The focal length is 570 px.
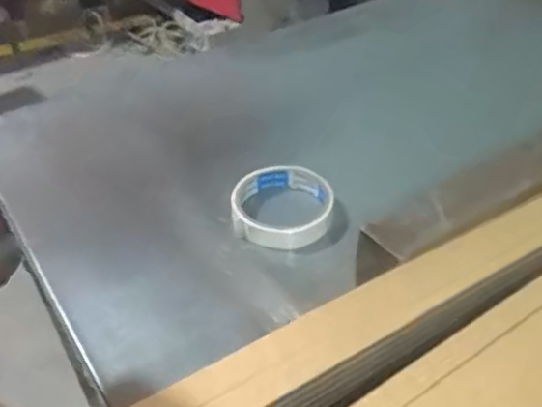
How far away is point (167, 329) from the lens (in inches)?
16.34

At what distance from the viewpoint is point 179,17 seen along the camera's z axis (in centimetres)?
276.8

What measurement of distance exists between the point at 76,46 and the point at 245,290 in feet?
8.392

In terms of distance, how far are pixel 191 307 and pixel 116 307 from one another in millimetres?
57

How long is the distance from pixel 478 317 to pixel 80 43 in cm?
271.2

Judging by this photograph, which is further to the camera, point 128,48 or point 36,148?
point 128,48

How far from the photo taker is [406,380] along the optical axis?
0.987 feet

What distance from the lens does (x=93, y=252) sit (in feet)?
1.564

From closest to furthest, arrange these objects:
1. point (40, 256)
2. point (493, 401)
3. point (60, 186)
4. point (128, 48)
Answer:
point (493, 401), point (40, 256), point (60, 186), point (128, 48)

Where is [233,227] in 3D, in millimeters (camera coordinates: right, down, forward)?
(-32, 21, 490)

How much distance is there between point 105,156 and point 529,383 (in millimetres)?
436

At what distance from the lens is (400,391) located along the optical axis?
0.970ft

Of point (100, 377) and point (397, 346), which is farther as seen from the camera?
point (100, 377)

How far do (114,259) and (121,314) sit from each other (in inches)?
2.27

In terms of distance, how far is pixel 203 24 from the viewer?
8.913 feet

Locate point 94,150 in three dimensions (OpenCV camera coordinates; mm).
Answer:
(-181, -54, 591)

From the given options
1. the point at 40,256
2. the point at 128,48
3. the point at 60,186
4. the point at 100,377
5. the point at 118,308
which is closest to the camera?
the point at 100,377

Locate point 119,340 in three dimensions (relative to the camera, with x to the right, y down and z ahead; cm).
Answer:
(-10.8, 9.7, 40.9)

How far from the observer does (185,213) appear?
0.506m

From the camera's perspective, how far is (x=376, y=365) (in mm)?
300

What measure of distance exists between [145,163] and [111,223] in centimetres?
8.2

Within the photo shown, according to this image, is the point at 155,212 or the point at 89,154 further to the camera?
the point at 89,154

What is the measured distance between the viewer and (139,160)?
0.562 m
